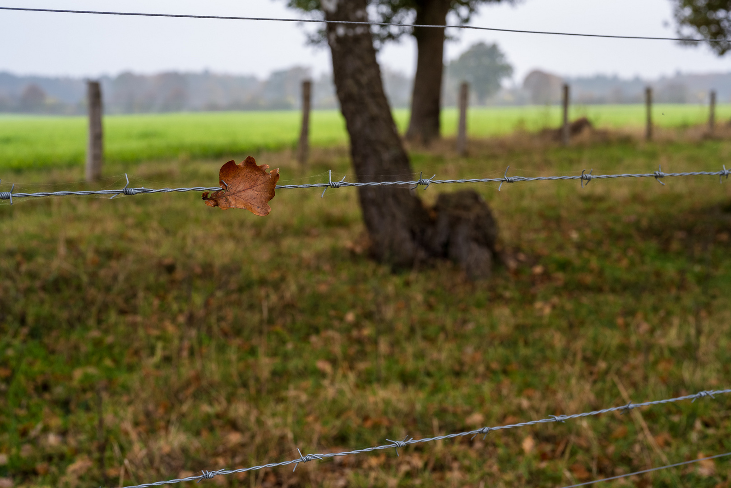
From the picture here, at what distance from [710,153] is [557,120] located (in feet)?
16.8

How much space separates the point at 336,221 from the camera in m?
8.04

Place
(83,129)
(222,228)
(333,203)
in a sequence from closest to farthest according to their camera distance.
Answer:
(222,228), (333,203), (83,129)

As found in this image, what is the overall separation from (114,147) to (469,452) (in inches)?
867

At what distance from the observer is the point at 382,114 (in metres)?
6.16

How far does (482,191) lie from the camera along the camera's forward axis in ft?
31.7

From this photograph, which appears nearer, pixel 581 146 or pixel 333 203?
pixel 333 203

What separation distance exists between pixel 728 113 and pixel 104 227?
43.2 meters

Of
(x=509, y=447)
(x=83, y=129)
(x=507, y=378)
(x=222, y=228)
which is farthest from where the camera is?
(x=83, y=129)

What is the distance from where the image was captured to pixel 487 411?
3.72 metres

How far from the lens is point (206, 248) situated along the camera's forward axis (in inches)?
254

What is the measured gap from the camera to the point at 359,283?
5.93 meters

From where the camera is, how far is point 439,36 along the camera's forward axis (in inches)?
649

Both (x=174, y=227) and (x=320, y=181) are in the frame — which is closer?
(x=174, y=227)

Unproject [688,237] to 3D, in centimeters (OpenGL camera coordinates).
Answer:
(438, 9, -738)

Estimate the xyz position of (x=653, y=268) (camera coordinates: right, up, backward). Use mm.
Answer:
(3386, -289, -6410)

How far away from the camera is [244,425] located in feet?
11.6

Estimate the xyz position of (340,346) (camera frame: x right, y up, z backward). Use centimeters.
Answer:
(-21, -89, -472)

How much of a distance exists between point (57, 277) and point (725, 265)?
7.54 metres

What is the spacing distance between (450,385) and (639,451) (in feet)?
4.33

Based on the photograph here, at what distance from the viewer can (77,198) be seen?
29.8ft

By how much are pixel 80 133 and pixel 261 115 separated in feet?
122

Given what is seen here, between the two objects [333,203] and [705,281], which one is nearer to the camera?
[705,281]
